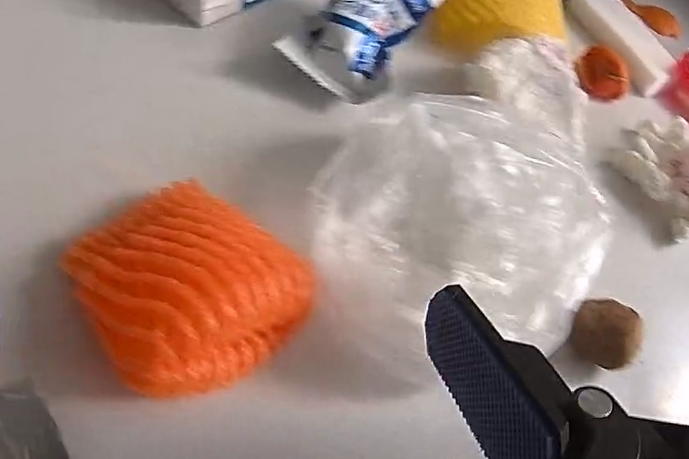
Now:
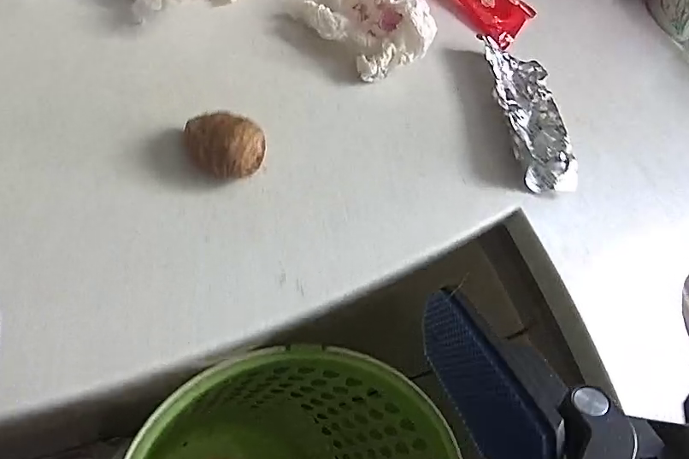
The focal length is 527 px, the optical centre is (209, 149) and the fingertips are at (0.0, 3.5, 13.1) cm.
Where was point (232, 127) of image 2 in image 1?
[626, 322]
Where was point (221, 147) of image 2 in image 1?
[619, 344]
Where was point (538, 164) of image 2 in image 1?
out of view
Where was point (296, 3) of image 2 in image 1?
[617, 151]
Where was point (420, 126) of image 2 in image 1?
out of view
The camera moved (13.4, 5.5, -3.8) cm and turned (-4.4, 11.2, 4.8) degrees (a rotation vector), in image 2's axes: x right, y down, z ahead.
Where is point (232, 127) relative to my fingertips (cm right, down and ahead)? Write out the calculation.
Match in image 1: (626, 322)
Lens distortion: too large to triangulate
Depth by eye ~ 23.0 cm
Right of the camera = (x - centre x) * depth / focal length = (232 - 209) * 23.0 / 527 = 1.0 cm
Down from the camera = (y - centre y) * depth / focal length = (127 - 149) * 23.0 / 527 = -1.0 cm
Offset = (right, down, depth) - fingertips = (1.0, -1.0, 23.0) - (0.0, 3.5, 13.1) = (1.0, -4.5, 9.9) cm
Between the fingers? no
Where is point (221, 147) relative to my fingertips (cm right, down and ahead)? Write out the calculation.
Match in image 1: (619, 344)
Lens distortion: too large to triangulate
Depth by eye ~ 22.9 cm
Right of the camera = (x - centre x) * depth / focal length = (221 - 209) * 22.9 / 527 = 0.5 cm
Down from the camera = (y - centre y) * depth / focal length = (147 - 149) * 22.9 / 527 = -0.1 cm
Offset = (right, down, depth) - fingertips = (0.5, -0.1, 22.9) - (0.0, 3.5, 13.1) = (0.5, -3.6, 9.8) cm
Between the fingers? no
